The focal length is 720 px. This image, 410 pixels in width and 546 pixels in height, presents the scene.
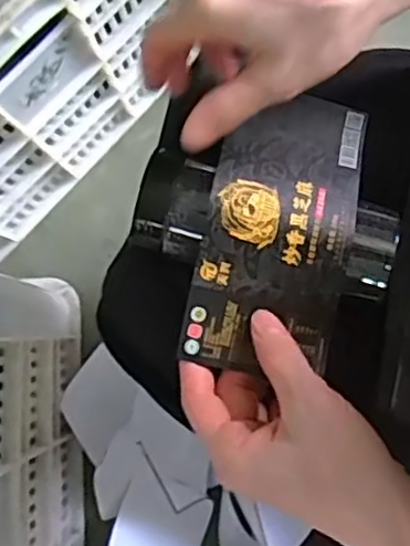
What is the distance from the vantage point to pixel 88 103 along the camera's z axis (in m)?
0.709

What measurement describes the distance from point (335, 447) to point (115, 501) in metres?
0.457

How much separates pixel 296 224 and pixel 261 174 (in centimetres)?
3.7

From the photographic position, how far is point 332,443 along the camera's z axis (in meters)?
0.368

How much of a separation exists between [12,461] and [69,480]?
0.169 metres

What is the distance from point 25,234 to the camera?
796 mm

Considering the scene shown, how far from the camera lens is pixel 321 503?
368 mm

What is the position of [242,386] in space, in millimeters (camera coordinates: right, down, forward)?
(22, 62, 426)

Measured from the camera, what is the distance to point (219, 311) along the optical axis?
42.5cm

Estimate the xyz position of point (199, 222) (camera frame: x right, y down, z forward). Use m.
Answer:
(-0.003, -0.031, 0.430)

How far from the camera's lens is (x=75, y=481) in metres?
0.786

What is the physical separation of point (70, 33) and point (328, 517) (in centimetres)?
41.4

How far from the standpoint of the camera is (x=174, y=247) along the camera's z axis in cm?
43.4

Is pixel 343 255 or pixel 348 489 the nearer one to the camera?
pixel 348 489

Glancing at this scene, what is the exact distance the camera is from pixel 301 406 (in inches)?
14.79

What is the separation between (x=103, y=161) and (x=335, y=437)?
52.2 centimetres

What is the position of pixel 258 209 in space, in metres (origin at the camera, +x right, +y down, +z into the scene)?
(0.031, -0.038, 0.414)

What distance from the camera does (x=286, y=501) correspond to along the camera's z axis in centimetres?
37.6

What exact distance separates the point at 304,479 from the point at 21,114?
397 millimetres
